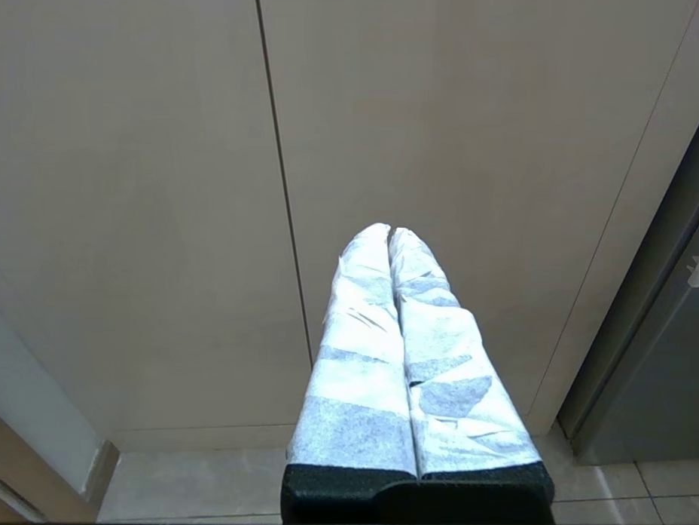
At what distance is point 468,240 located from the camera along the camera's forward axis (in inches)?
28.06

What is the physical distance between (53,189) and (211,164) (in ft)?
0.66

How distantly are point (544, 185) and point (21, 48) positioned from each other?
2.039 feet

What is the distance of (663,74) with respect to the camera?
0.56 meters

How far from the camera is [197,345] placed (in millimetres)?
838

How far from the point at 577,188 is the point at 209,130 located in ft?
1.58

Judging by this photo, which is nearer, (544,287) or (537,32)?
(537,32)

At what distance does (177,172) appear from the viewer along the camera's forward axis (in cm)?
60.4

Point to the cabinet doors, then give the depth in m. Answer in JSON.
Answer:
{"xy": [285, 182], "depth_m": 0.631}

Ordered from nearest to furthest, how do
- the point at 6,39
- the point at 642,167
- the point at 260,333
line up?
the point at 6,39 → the point at 642,167 → the point at 260,333

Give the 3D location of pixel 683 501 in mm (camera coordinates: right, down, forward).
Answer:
(682, 487, 990)

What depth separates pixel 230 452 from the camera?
1099 millimetres

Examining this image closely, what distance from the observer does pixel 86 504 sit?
942mm

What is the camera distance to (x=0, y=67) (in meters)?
0.50

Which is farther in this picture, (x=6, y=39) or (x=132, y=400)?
(x=132, y=400)

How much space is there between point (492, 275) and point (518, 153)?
0.702ft

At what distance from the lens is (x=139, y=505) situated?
3.290 feet

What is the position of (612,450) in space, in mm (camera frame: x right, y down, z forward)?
(546, 390, 1009)
